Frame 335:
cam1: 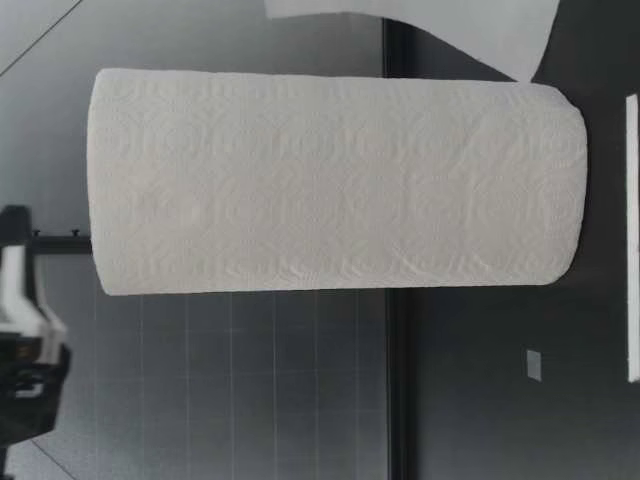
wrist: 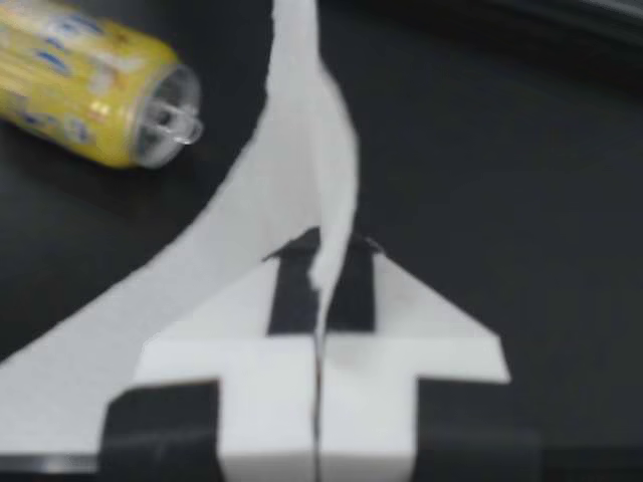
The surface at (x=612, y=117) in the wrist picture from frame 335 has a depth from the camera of 35 centimetres.
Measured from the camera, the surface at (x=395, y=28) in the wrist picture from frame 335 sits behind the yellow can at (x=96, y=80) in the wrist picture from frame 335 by 10 centimetres.
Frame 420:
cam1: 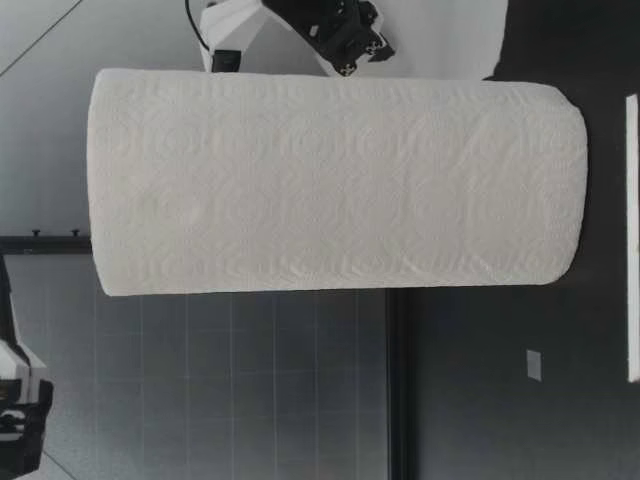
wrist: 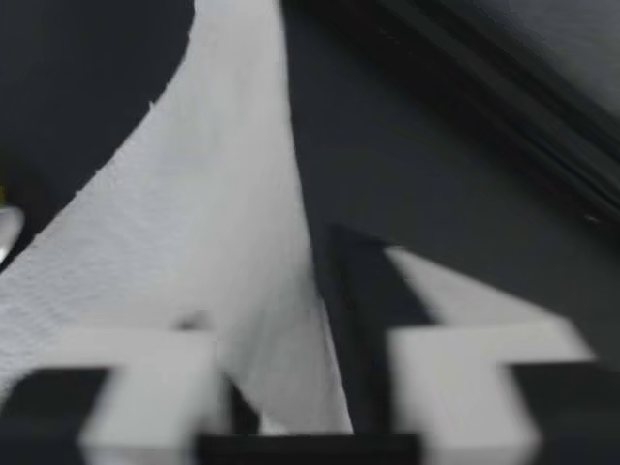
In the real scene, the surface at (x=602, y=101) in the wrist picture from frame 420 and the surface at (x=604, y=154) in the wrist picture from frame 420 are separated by 2 centimetres, point to point.
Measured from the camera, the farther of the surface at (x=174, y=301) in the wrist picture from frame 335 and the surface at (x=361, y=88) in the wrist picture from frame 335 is the surface at (x=361, y=88) in the wrist picture from frame 335.
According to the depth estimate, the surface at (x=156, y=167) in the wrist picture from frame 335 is 34 centimetres from the camera.
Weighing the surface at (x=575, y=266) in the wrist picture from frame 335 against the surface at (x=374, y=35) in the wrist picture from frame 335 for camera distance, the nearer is the surface at (x=575, y=266) in the wrist picture from frame 335.
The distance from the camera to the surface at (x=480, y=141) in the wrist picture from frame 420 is 24 centimetres.
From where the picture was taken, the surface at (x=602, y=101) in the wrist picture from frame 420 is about 25 centimetres away.
